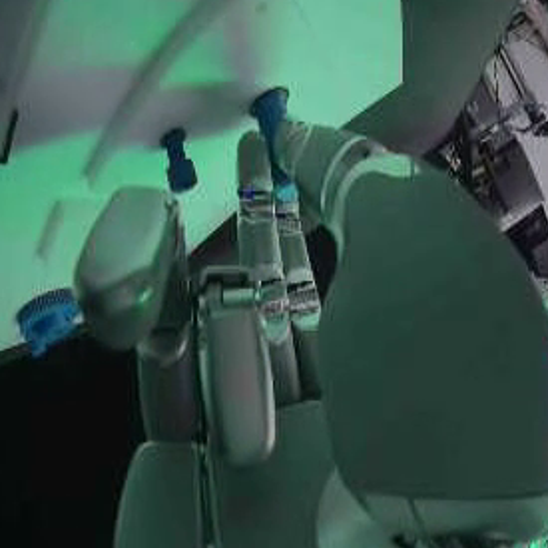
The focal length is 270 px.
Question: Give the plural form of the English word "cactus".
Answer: The plural of "cactus" is "cacti" or "cactuses".

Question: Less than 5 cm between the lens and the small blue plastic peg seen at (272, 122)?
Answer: no

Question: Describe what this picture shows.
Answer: A jointed robot hand reaches toward small blue parts on a pale surface lit with green light, with cluttered equipment in the background at the right.

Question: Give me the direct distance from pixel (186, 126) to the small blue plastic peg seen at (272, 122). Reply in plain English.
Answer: In the real scene, pixel (186, 126) and the small blue plastic peg seen at (272, 122) are separated by 4.0 cm, point to point.

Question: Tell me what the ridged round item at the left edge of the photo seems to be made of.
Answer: Blue plastic

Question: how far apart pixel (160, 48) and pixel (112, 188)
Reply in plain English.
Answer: Going straight from pixel (160, 48) to pixel (112, 188) covers 6.9 cm.

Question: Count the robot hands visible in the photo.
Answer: One robot hand

